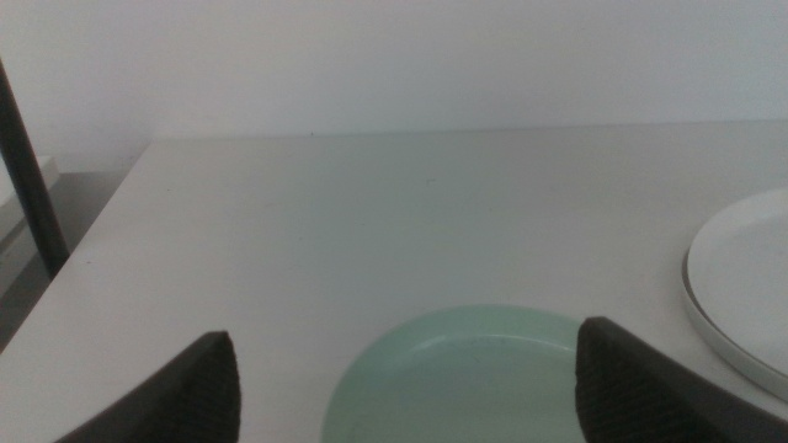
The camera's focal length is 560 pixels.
What horizontal direction, left or right, takes the mint green bowl near [461, 379] to the dark bar near [44, 213] in this picture? left
Vertically in the frame, which direction is the mint green bowl near [461, 379] from the dark bar near [44, 213]: down or up? down
do the fingertips undershoot the mint green bowl near [461, 379] when the gripper goes 5 inches forward? (yes/no) Yes.
